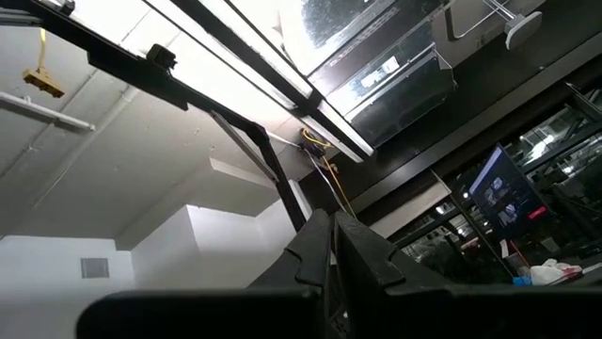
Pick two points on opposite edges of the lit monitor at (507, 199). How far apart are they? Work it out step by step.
True size ≈ 30.8 cm
Edge pixels: (482, 167), (527, 226)
Size in pixels = √((527 - 482)² + (226 - 167)²) = 74 px
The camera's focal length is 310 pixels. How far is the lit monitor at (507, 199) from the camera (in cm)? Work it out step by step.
Distance = focal length · true size / size in pixels = 310 · 30.8 / 74 = 129.0 cm
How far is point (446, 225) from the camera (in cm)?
345.0
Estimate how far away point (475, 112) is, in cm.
327.7
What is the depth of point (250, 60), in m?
1.441
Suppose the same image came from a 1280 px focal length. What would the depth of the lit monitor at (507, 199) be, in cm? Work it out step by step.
Distance = focal length · true size / size in pixels = 1280 · 30.8 / 74 = 532.8 cm
